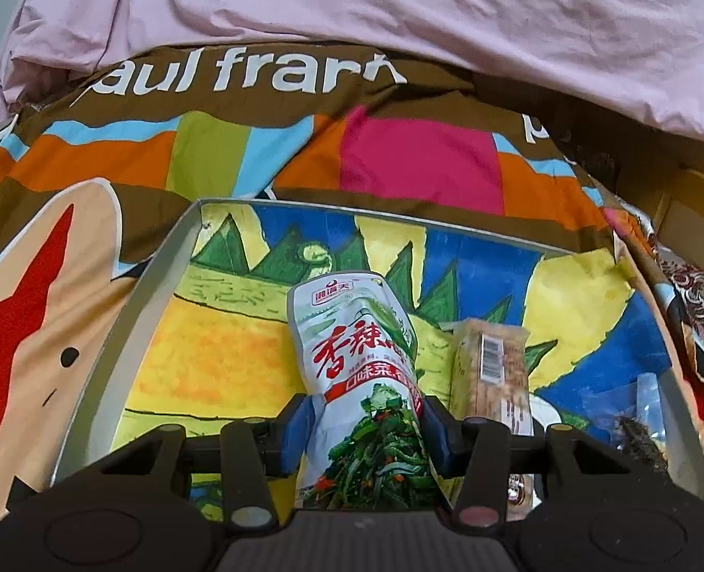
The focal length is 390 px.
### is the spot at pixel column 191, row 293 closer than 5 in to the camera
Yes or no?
no

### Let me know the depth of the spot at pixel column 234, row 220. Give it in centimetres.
27.4 cm

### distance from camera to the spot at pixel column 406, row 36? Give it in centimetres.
38.3 cm

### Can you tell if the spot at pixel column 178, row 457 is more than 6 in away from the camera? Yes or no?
no

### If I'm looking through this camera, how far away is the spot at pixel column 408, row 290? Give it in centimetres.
26.5 cm

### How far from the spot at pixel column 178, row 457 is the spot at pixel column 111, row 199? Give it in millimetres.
245 mm

